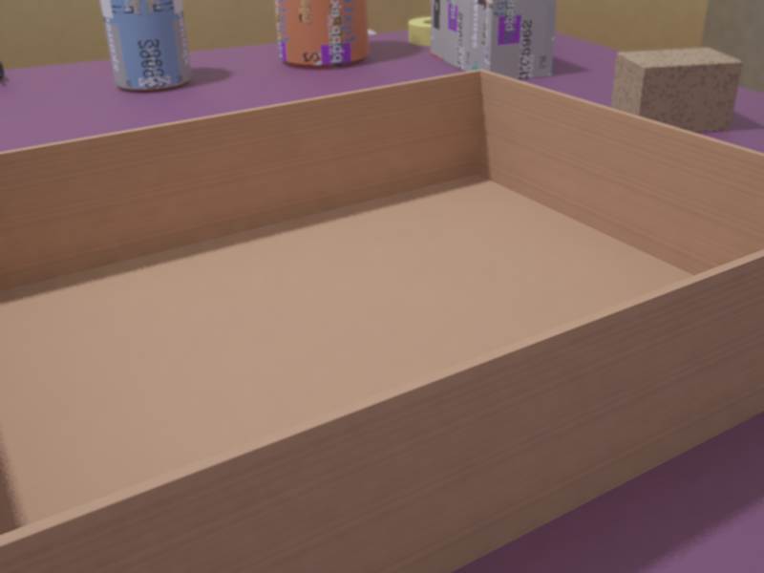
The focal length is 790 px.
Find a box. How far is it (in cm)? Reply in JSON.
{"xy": [678, 87], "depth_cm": 52.9}
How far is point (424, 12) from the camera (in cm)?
403.7
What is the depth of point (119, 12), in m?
0.648
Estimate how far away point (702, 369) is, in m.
0.240
